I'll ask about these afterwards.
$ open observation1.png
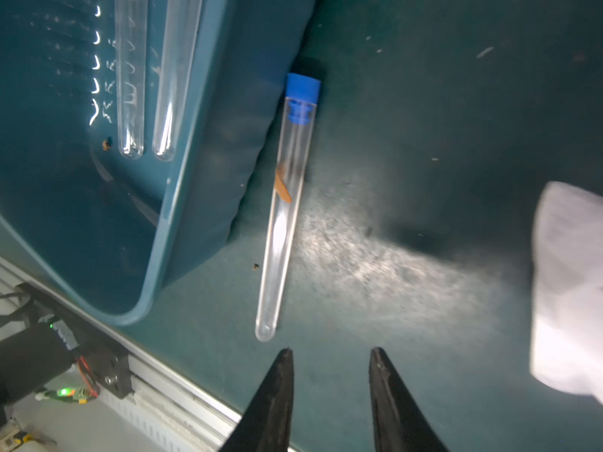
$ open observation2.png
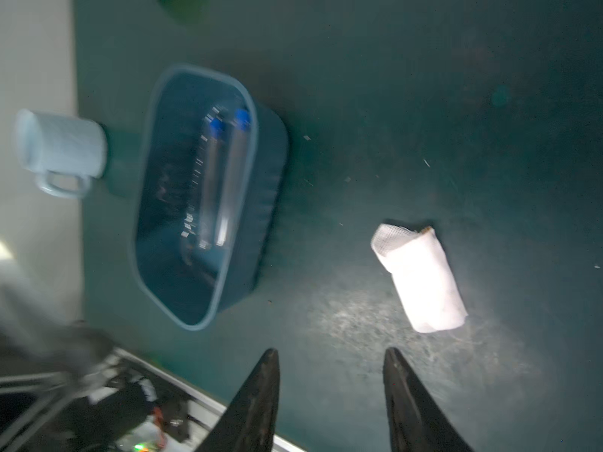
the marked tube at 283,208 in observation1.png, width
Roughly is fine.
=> That'd be about 17 millimeters.
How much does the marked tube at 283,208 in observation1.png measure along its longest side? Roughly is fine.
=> 170 millimeters.
